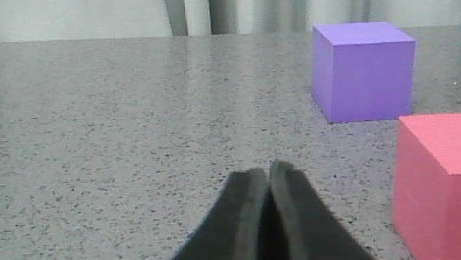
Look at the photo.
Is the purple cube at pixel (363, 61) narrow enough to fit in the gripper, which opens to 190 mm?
Yes.
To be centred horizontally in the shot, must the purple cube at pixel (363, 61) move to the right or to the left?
Left.
